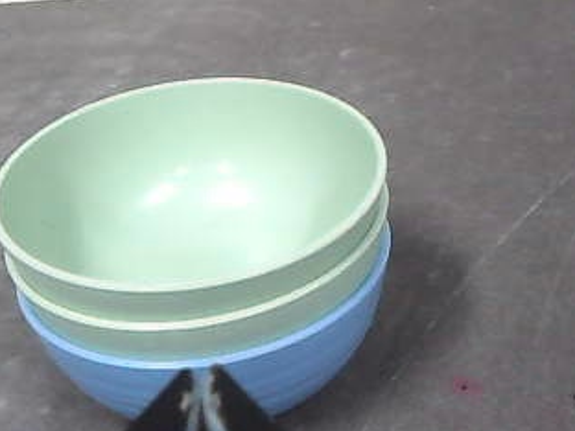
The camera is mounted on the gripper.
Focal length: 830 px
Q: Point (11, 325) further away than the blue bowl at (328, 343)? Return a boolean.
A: True
